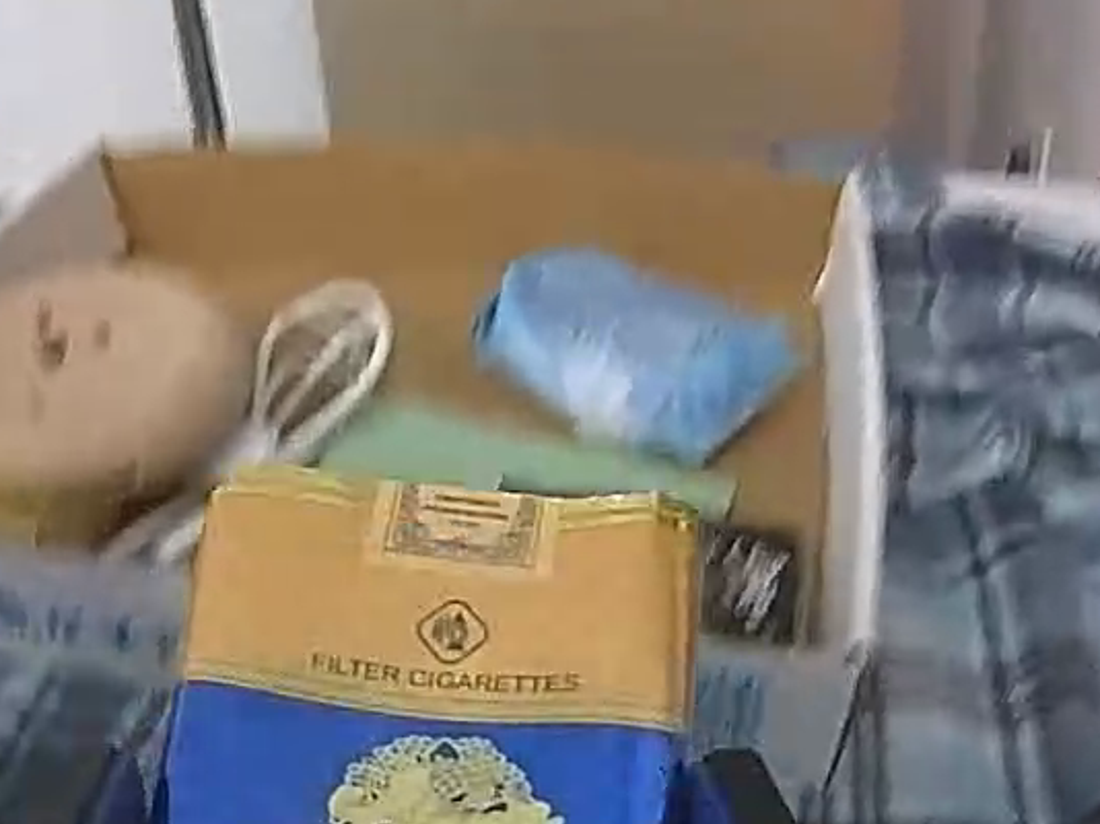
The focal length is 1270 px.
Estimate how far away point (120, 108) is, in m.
1.712
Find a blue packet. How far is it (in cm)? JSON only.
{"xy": [625, 351], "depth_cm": 31.4}
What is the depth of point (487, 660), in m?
0.124
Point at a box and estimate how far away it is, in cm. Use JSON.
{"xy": [419, 221], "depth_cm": 38.2}
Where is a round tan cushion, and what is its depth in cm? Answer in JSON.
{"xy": [110, 380], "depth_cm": 29.2}
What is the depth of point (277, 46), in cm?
162.6
